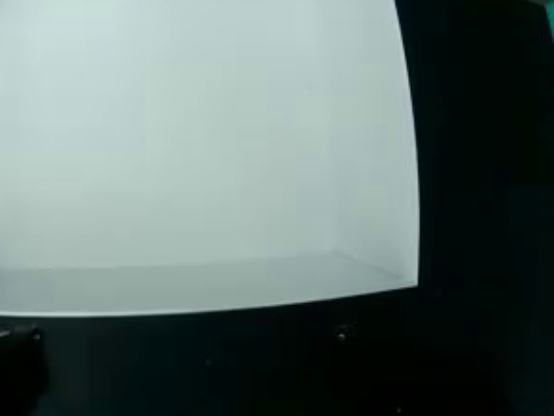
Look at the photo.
### Quick one: depth of the surface at (x=186, y=65)? Use centimetres. Number only.
33

### How much distance lies between the surface at (x=445, y=190) and the surface at (x=520, y=314), point to point? Use centimetres. Number only.
21

### Say whether the surface at (x=445, y=190) is located less than 24 centimetres from the camera that shot this.
no

### how far the surface at (x=312, y=180) from the surface at (x=280, y=38)
Use centimetres. Number only.
13

